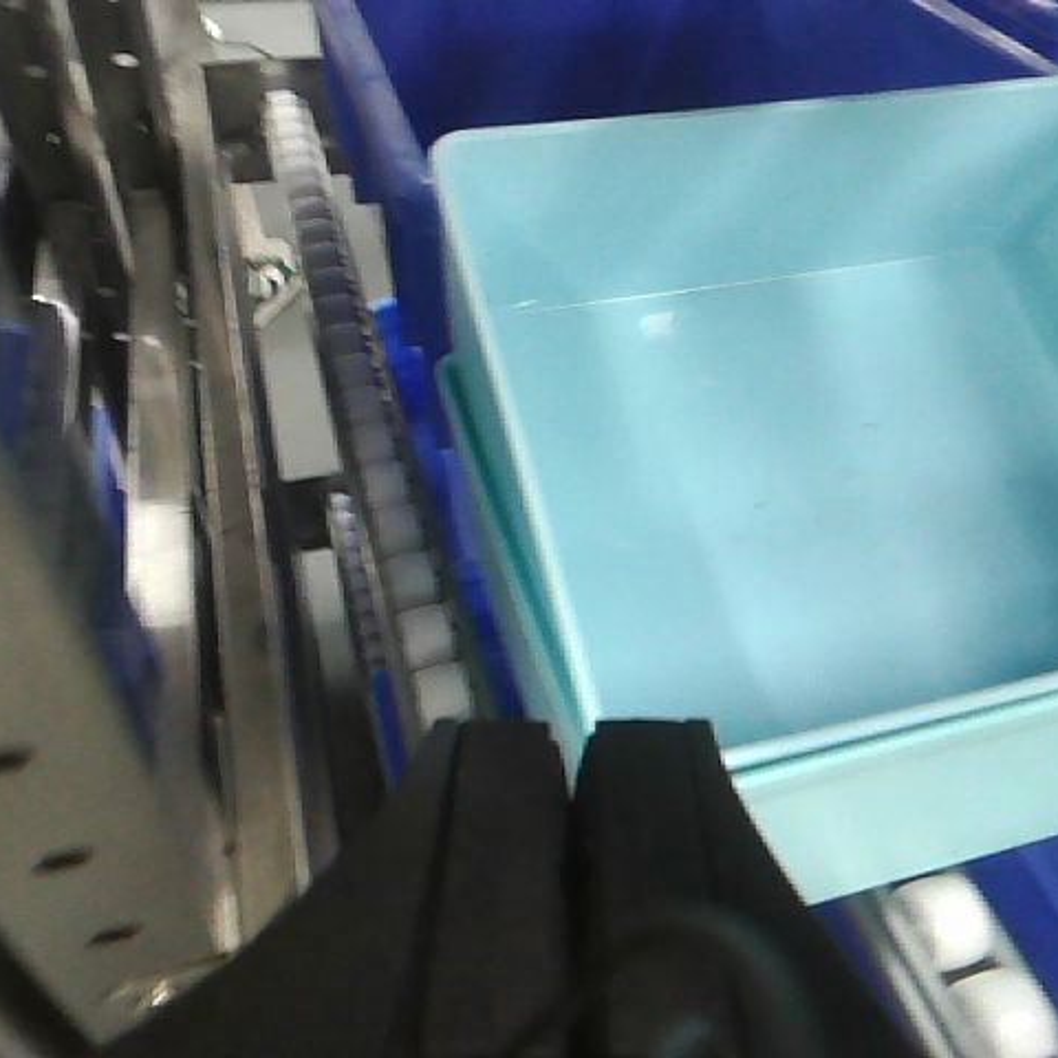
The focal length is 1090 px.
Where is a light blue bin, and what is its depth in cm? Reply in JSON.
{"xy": [869, 408], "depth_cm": 45.8}
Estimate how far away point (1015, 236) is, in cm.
51.1
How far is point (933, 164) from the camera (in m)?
0.471
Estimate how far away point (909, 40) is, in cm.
59.0
